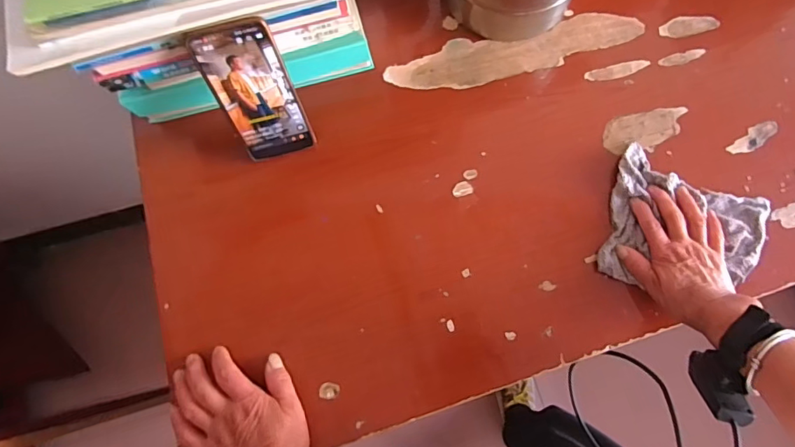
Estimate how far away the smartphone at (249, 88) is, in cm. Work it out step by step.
Edges: (221, 23), (283, 155)
True span across the view: about 15.4 cm
Span in the image = sqrt((283 - 221)^2 + (155 - 23)^2) = 146 px
Focal length: about 480 px
Distance from the camera = focal length * true span / span in the image = 480 * 15.4 / 146 = 50.6 cm
